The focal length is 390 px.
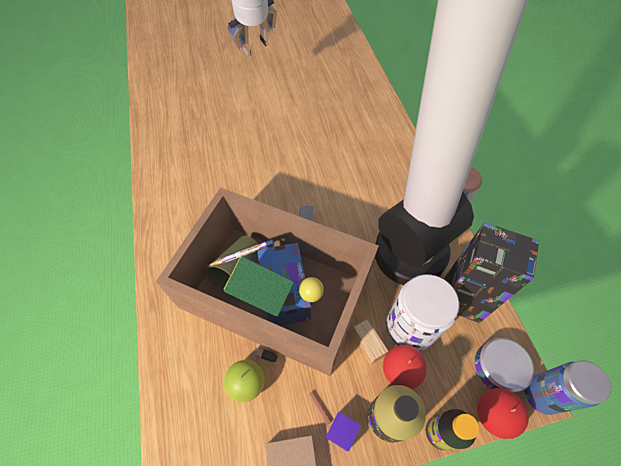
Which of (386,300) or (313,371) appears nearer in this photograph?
(313,371)

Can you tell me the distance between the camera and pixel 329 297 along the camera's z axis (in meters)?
0.721

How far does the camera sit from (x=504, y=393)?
1.925ft

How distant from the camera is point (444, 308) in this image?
1.871ft

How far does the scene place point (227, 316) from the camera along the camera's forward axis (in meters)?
0.604

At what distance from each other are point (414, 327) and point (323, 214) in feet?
1.064

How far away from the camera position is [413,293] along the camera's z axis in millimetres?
582

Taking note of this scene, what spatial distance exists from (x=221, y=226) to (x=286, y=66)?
557 millimetres

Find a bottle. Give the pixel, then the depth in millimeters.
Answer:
(452,430), 523 millimeters

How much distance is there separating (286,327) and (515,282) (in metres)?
0.373

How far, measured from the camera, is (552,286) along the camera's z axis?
1738 millimetres

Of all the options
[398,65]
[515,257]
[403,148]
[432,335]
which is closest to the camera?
[515,257]

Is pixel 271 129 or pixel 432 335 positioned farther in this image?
pixel 271 129

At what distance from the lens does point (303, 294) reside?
24.27 inches

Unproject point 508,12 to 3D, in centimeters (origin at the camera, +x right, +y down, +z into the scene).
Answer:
(17.8, -19.9, 35.1)

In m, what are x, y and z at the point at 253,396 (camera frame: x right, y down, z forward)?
(-0.088, 0.252, 0.601)

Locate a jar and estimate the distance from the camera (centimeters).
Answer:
[422, 311], 56.8 centimeters

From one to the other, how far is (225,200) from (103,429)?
1.249 meters

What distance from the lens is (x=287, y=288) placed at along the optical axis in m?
0.599
